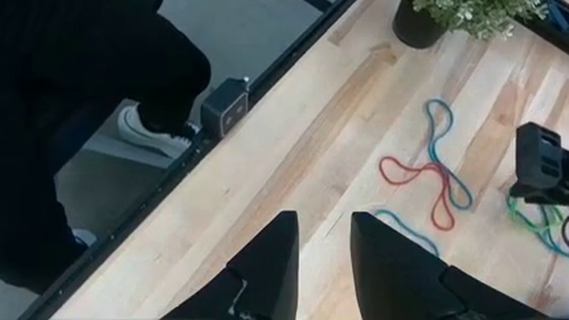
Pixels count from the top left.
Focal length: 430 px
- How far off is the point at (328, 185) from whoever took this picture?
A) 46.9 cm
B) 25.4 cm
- A)
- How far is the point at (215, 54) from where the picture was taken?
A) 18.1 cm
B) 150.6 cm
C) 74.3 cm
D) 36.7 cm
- B)
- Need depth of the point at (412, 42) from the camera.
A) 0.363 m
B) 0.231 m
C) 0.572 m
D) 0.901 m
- C)
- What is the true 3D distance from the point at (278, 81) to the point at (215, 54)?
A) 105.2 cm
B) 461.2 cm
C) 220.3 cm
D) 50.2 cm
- A)
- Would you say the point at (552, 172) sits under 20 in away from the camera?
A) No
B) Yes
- B)
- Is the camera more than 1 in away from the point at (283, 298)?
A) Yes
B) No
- A)
